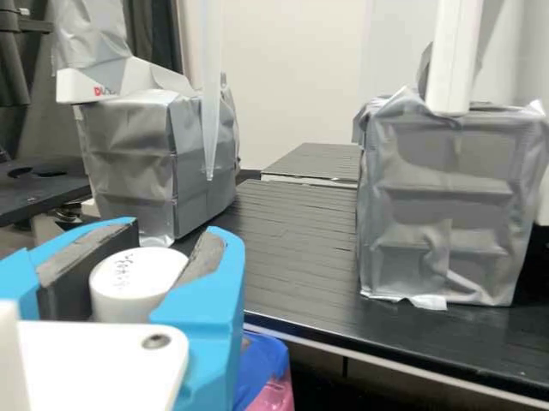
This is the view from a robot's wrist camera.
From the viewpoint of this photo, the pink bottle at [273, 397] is 198 millimeters away.
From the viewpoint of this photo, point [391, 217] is 219 millimeters away.
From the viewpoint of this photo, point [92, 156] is 320 millimeters away.
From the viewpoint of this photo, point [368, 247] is 228 millimeters away.
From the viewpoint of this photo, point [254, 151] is 1190 millimeters away.
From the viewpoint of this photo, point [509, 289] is 220 millimeters away.
